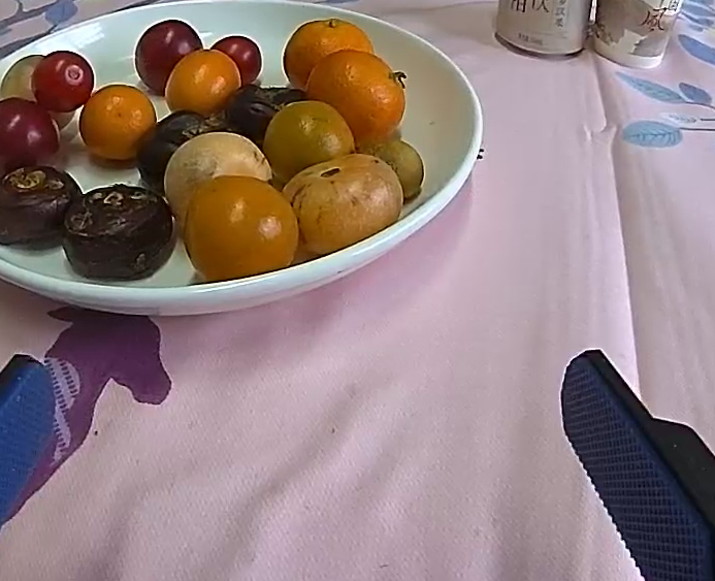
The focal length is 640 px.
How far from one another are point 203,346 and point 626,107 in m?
0.27

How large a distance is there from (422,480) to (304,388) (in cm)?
4.9

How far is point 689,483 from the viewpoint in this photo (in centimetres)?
7.9

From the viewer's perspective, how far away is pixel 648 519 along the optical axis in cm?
8.6

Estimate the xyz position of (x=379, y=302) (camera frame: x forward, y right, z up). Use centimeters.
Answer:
(23.3, 0.8, -0.5)

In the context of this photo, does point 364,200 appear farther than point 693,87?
No

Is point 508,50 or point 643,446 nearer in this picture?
point 643,446

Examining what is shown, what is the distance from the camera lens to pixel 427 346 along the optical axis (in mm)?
220

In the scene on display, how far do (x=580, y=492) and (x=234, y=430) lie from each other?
0.350 ft

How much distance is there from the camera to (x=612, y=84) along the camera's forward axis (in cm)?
35.6

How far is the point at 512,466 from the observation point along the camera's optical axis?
0.609 feet

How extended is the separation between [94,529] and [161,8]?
1.012 ft

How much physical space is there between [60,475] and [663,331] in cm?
21.2

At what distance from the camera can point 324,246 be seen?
0.703 ft

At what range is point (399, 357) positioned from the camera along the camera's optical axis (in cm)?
21.6

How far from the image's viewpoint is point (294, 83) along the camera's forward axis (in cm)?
31.4

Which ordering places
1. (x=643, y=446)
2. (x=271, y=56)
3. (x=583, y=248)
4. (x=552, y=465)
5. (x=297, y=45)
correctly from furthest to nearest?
1. (x=271, y=56)
2. (x=297, y=45)
3. (x=583, y=248)
4. (x=552, y=465)
5. (x=643, y=446)

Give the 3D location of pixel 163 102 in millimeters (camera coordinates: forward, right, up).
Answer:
(318, -104, 99)

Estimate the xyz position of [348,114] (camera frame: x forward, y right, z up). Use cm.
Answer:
(26.7, -0.4, 7.6)

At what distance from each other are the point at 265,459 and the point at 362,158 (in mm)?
110

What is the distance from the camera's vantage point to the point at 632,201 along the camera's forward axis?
0.900ft

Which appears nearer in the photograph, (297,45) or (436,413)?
(436,413)

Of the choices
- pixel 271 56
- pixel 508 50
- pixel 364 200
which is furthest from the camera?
pixel 508 50
